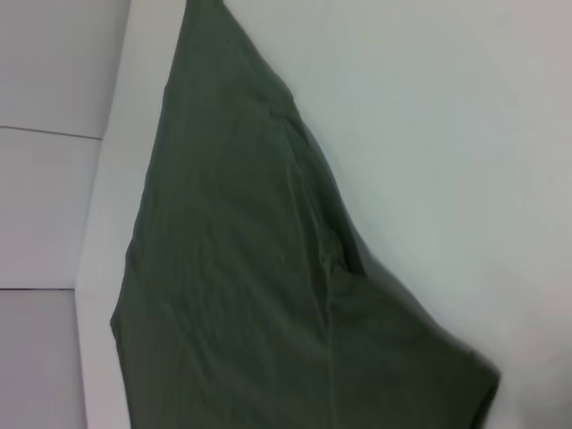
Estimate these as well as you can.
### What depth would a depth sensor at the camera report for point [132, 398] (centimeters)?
70.2 centimeters

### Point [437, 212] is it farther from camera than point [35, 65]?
no

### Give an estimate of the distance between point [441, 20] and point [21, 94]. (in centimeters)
83.1 centimeters

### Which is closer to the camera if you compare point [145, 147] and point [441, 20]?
point [441, 20]

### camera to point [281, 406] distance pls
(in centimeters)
34.8 centimeters

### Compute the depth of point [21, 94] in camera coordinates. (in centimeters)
89.4 centimeters

